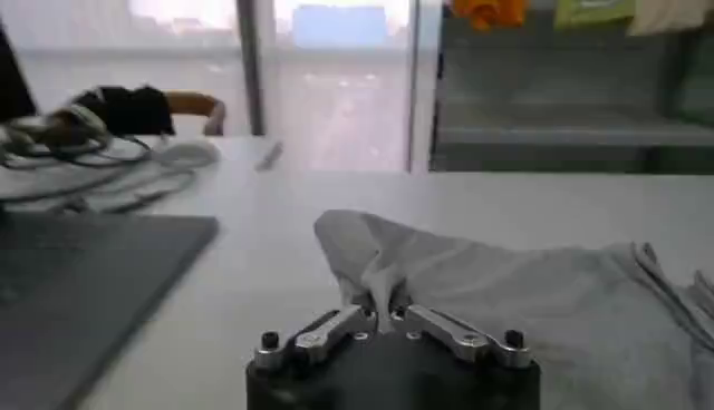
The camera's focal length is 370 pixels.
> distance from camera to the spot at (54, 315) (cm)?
Approx. 27.2 cm.
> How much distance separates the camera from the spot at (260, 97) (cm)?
Approx. 167.5 cm.
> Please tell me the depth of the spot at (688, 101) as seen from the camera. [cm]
Approx. 127.5 cm.
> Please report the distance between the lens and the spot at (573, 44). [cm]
Approx. 131.2 cm.
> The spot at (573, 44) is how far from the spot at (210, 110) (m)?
Approx. 1.412 m.
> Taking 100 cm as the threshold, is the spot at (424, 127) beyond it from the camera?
Yes.
